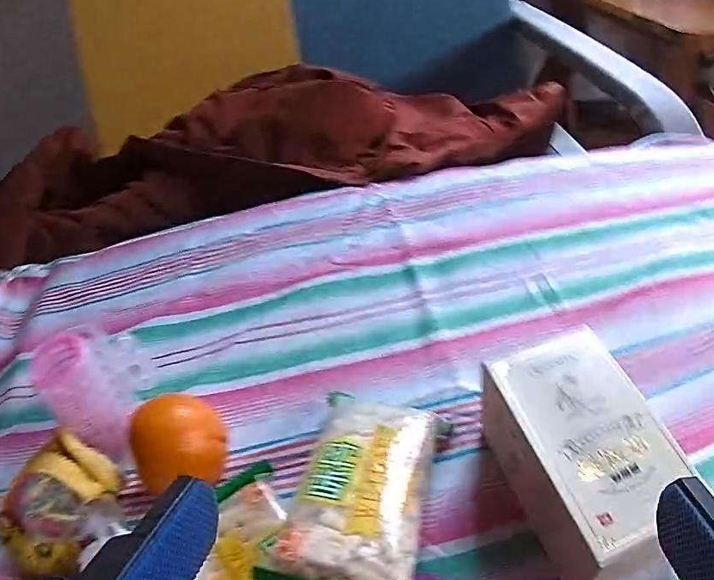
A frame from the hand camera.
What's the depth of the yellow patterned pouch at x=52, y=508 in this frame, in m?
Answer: ~0.192 meters
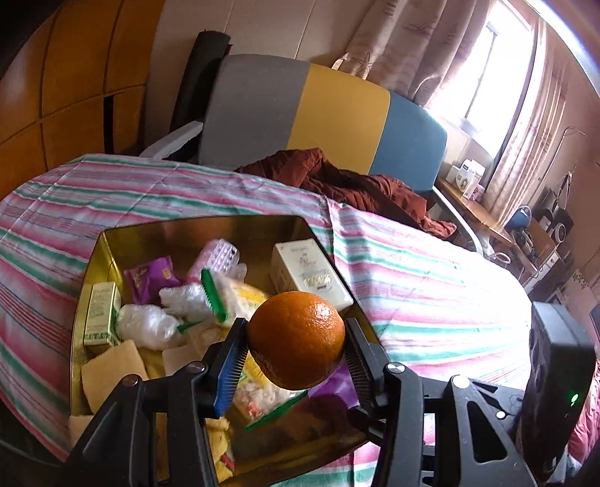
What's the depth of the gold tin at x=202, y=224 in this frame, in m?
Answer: ~0.276 meters
